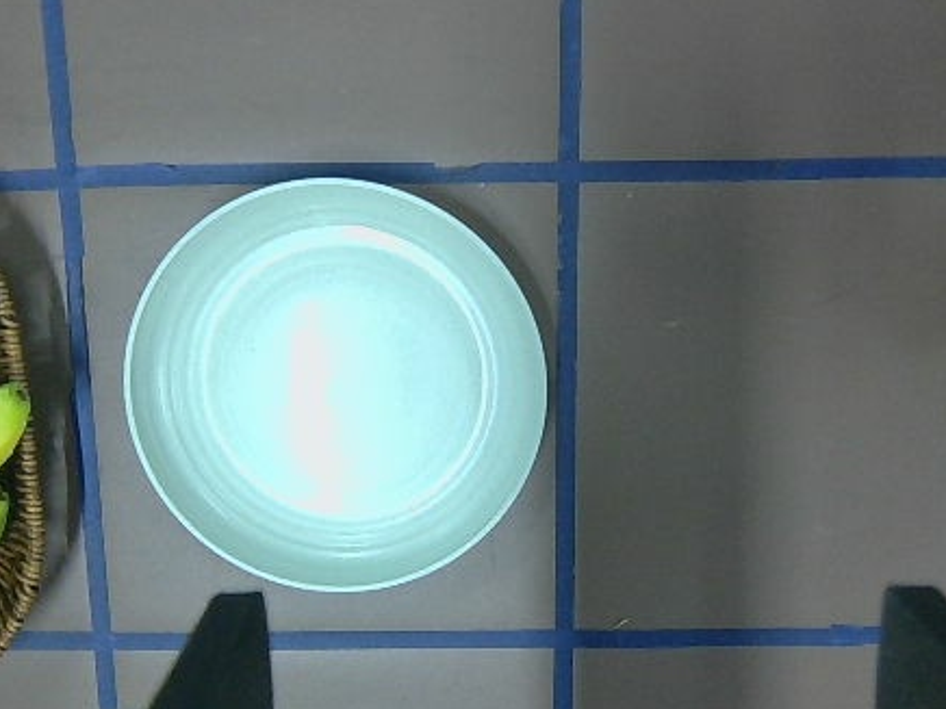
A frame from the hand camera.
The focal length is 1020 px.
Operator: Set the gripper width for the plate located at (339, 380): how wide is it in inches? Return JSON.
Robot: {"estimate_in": 7.8}
